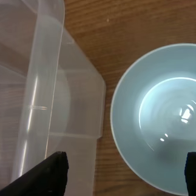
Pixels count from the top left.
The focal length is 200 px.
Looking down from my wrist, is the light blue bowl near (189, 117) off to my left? no
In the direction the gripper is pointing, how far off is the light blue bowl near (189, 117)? Approx. 9.9 centimetres.
